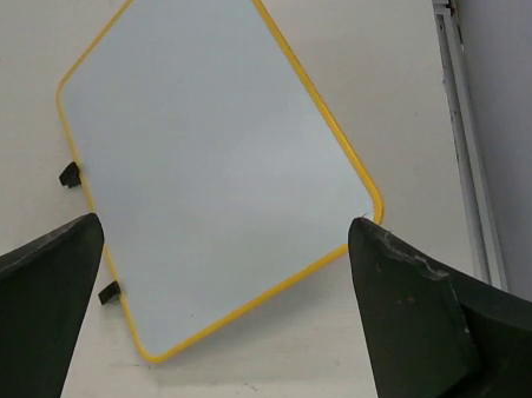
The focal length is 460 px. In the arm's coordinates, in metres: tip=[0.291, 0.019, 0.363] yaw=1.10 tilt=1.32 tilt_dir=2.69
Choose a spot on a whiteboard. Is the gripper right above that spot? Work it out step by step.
Whiteboard: pixel (225, 183)
Spot straight below the gripper: (257, 337)
Gap right in the image ≈ -0.023 m
Gap up in the image ≈ 0.114 m
Image right, in the arm's axes = (cos(yaw), sin(yaw)) = (cos(1.10), sin(1.10)) = (0.454, 0.891)
Image up, in the arm's axes = (-sin(yaw), cos(yaw)) = (-0.891, 0.454)
Move = gap right · image right + gap up · image up = -0.023 · (0.454, 0.891) + 0.114 · (-0.891, 0.454) = (-0.112, 0.031) m
Target = tip + move = (0.291, 0.019) + (-0.112, 0.031) = (0.179, 0.050) m
Length of the move = √((-0.112)² + 0.031²) = 0.116 m
Lined up (within 0.02 m)? 0.116 ≥ 0.02, so no
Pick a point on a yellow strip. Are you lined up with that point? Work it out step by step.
Yellow strip: pixel (307, 83)
Spot straight below the gripper: (257, 337)
Gap right in the image ≈ 0.046 m
Gap up in the image ≈ 0.170 m
Image right, in the arm's axes = (cos(yaw), sin(yaw)) = (cos(1.10), sin(1.10)) = (0.454, 0.891)
Image up, in the arm's axes = (-sin(yaw), cos(yaw)) = (-0.891, 0.454)
Move = gap right · image right + gap up · image up = 0.046 · (0.454, 0.891) + 0.170 · (-0.891, 0.454) = (-0.131, 0.118) m
Target = tip + move = (0.291, 0.019) + (-0.131, 0.118) = (0.160, 0.137) m
Length of the move = √((-0.131)² + 0.118²) = 0.176 m
Lined up (within 0.02 m)? 0.176 ≥ 0.02, so no
